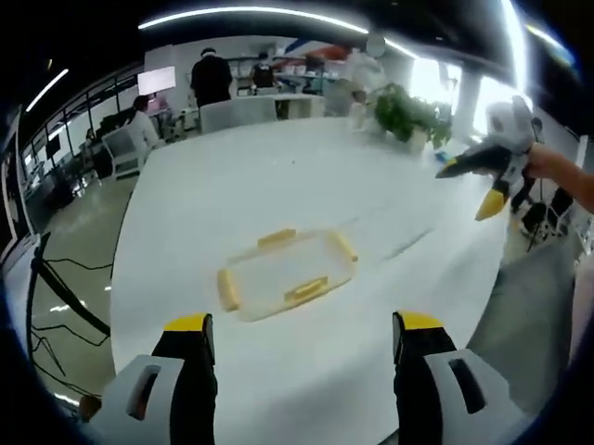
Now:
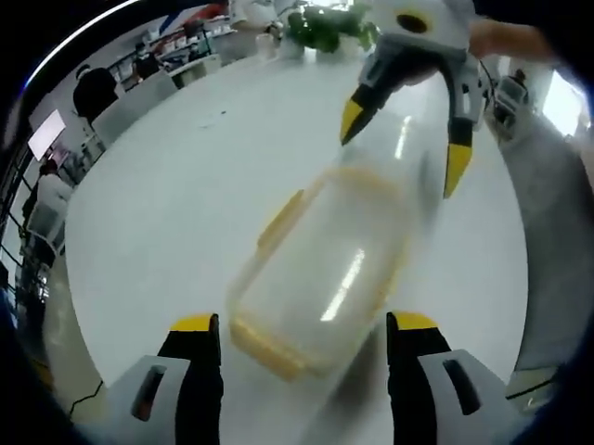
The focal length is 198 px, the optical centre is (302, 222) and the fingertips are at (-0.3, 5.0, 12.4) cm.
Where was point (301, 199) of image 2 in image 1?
[294, 236]
